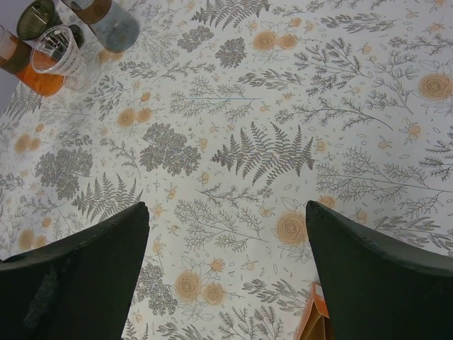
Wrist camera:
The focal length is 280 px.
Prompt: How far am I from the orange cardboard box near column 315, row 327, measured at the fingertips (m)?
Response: ~0.162 m

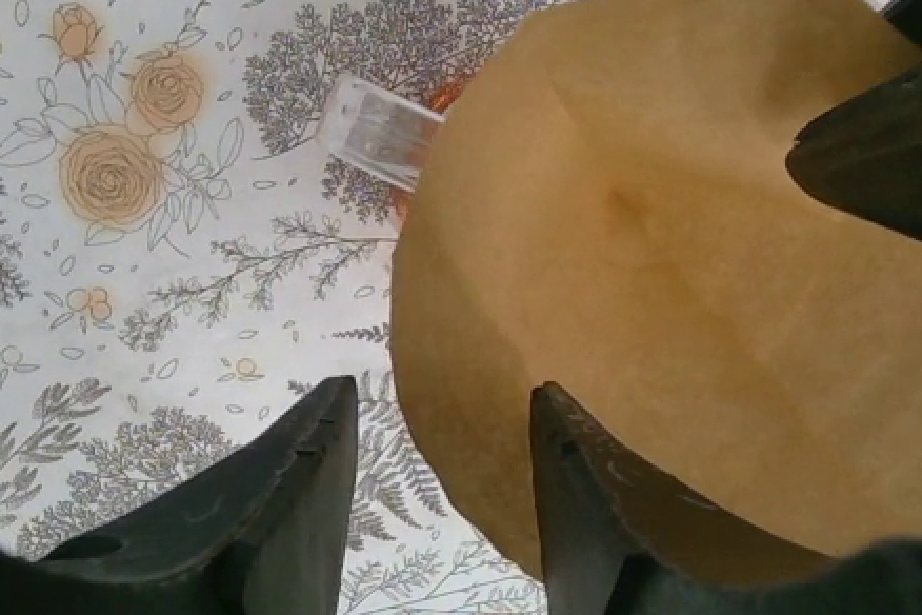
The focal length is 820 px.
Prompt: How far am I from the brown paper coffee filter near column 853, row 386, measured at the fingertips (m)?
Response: ~0.077 m

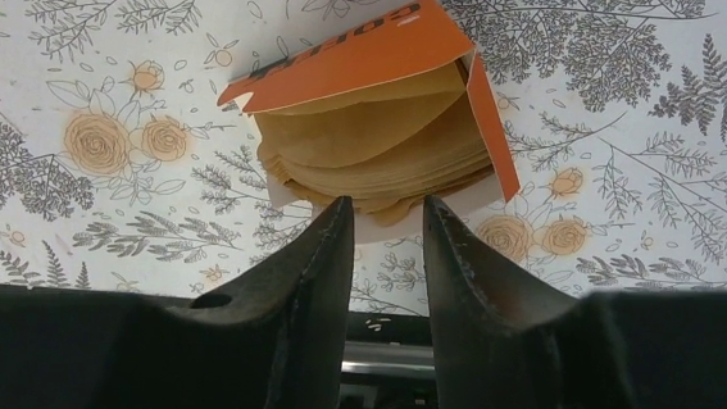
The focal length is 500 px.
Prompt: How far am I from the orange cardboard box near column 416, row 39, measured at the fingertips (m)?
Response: ~0.072 m

